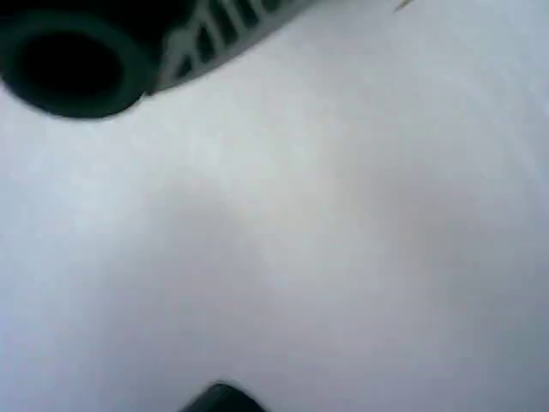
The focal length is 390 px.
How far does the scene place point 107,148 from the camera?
17.3cm

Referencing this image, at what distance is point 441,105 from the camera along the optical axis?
0.514ft

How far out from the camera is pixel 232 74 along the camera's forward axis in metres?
0.153

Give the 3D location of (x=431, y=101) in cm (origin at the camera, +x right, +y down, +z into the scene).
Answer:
(6.5, -3.9, 15.6)

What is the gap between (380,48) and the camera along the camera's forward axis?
146mm

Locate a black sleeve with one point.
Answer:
(73,64)

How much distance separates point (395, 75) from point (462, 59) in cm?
2.5

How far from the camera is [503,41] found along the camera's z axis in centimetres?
14.3

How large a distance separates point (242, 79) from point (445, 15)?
77 mm

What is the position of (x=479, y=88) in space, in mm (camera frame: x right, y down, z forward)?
(82, -43, 153)

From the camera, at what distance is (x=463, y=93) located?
0.505 ft

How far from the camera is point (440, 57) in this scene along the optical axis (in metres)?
0.147

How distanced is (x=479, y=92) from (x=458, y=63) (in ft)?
0.051

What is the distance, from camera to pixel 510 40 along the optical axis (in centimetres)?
14.3
